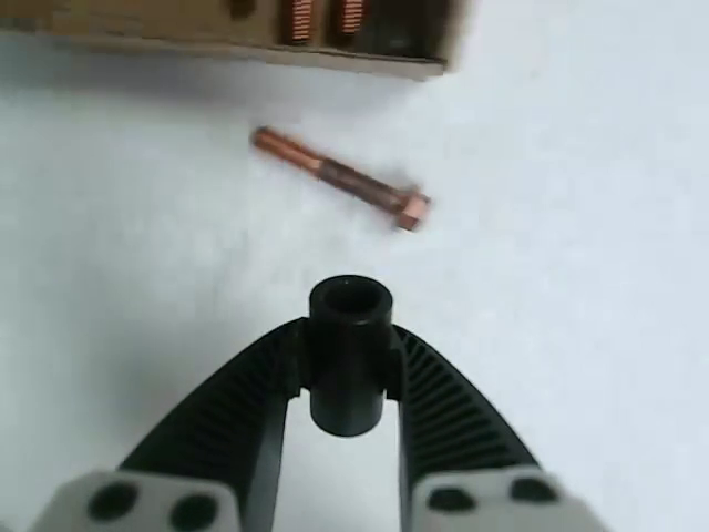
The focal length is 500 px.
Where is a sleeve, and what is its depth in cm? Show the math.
Location: (349, 371)
Edges: (353, 275), (353, 436)
Apparent size = 436 − 275 = 161 px
Real size ≈ 4.3 cm
Distance from the camera = focal length × real size ÷ apparent size = 500 × 4.3 ÷ 161 = 13.4 cm
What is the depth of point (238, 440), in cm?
9.0
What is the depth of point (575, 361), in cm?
21.9
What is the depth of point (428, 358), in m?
0.12
